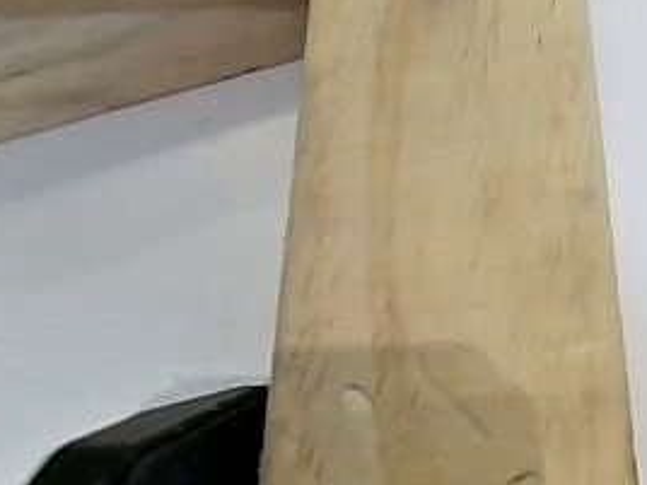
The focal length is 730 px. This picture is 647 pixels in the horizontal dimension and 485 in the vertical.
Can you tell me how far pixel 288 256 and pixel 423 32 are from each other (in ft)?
0.118

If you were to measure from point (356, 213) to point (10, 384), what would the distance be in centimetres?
6.3

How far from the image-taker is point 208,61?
0.141 meters

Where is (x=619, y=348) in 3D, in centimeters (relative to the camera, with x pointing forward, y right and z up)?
(7.8, 3.3, -1.2)

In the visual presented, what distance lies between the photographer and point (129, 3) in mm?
132

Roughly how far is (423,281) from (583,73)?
1.56 inches

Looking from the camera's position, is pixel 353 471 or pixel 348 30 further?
pixel 348 30

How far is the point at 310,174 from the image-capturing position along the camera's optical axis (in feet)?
0.320

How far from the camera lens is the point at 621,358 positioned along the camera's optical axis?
0.254 ft

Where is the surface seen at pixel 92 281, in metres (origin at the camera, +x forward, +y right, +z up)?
(0.128, -0.036, -0.007)

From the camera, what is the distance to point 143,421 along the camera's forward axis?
85mm

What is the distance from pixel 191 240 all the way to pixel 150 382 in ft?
0.082

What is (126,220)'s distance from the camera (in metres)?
0.133

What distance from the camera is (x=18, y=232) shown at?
0.448 feet

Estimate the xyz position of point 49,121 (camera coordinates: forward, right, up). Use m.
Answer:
(0.145, -0.046, 0.020)

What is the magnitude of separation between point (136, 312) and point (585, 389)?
2.92 inches

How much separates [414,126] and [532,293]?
28 mm

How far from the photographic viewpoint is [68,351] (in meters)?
0.122

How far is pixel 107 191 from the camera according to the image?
137 mm
